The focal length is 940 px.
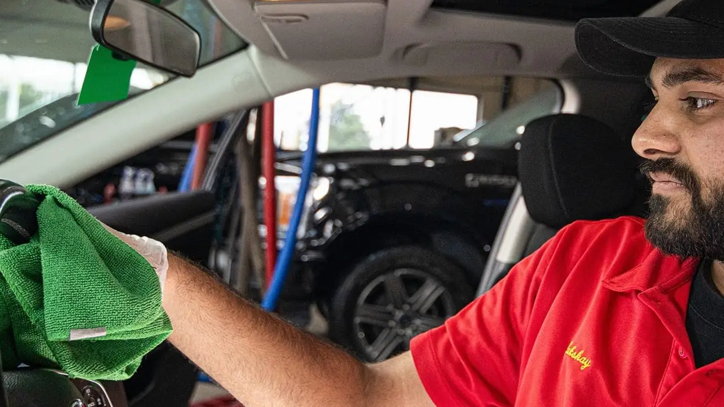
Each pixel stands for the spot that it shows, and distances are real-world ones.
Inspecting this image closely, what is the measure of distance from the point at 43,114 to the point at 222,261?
2.56 metres

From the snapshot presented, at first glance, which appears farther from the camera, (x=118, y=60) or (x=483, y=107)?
(x=483, y=107)

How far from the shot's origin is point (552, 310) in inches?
62.6

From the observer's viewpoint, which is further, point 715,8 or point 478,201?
point 478,201

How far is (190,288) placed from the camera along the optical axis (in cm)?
141

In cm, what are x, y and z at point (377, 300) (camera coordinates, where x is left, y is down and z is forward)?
(-8, 47, 454)

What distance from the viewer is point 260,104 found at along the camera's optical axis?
8.43 feet

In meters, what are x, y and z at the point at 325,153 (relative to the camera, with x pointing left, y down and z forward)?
(0.18, -0.25, 4.84)

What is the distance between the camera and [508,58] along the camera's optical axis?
2.55 metres

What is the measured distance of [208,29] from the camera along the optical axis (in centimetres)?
242

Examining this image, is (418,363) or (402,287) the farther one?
(402,287)

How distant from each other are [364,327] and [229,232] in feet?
2.88

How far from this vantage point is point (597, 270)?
1.63m

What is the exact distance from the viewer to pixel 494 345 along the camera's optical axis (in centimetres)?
171

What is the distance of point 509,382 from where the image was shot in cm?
171

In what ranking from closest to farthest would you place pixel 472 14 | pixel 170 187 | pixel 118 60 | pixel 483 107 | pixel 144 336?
pixel 144 336 → pixel 118 60 → pixel 472 14 → pixel 170 187 → pixel 483 107

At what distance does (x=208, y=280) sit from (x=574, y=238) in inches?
26.9

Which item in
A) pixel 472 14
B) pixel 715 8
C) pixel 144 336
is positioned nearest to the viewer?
pixel 144 336

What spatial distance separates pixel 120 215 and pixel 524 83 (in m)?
2.41

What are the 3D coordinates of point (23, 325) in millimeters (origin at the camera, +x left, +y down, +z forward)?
(342, 124, 987)

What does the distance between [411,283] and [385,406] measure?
2844 millimetres

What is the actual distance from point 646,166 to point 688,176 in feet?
0.31

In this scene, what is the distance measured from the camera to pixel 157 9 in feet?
5.87
